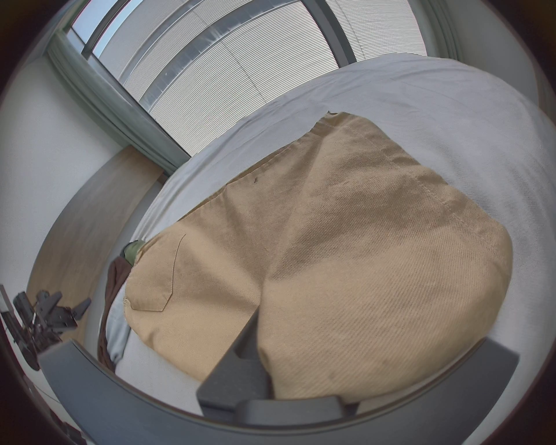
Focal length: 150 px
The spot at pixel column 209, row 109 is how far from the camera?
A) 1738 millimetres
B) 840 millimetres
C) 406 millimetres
B) 840 millimetres
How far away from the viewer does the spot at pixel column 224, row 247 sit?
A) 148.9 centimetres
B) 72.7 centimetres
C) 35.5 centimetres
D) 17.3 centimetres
D) 17.3 centimetres
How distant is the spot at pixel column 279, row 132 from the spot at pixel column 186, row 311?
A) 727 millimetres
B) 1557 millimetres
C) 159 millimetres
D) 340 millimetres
D) 340 millimetres
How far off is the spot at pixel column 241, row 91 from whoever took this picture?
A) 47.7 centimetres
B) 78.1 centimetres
B) 78.1 centimetres
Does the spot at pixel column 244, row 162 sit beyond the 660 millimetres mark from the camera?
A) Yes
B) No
B) No
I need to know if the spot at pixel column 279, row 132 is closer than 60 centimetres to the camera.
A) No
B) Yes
B) Yes
